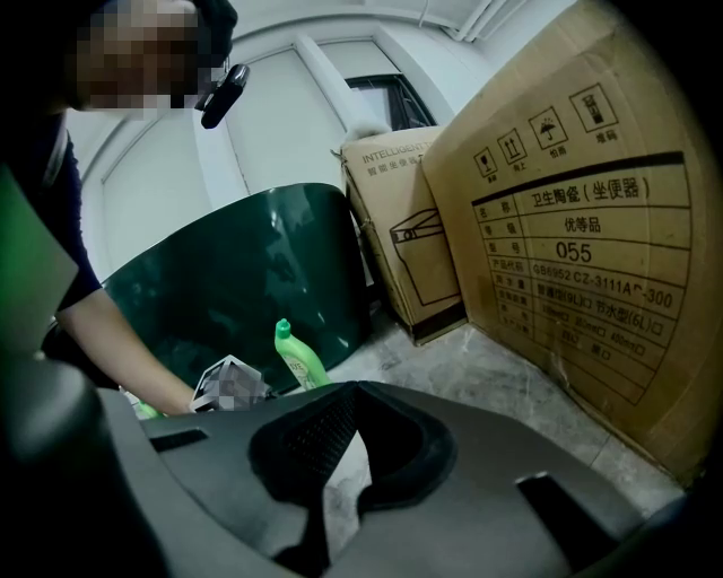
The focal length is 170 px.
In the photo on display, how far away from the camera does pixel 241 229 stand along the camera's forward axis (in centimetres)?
32.1

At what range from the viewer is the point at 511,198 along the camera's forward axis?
0.16m

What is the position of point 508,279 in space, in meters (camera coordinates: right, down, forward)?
(0.236, -0.020, 0.225)

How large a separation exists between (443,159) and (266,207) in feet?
1.24

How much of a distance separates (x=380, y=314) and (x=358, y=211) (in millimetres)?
473

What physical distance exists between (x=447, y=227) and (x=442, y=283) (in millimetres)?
147

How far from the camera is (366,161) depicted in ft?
1.07

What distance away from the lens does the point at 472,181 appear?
0.21m

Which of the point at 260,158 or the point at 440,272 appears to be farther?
the point at 260,158

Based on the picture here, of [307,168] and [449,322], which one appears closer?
[449,322]

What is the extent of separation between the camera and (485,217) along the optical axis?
221 mm

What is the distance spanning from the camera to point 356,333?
538 mm

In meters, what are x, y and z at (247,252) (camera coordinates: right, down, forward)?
(-0.260, -0.090, 0.338)

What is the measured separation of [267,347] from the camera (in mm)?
405

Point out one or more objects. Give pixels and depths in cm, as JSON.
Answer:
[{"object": "green detergent bottle", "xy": [297, 355], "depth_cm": 33.3}, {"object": "bathtub", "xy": [225, 271], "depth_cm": 32.7}]

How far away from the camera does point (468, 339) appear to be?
1.247 ft

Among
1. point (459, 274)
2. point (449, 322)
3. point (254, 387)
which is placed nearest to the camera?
point (254, 387)

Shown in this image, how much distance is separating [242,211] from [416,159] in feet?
1.36
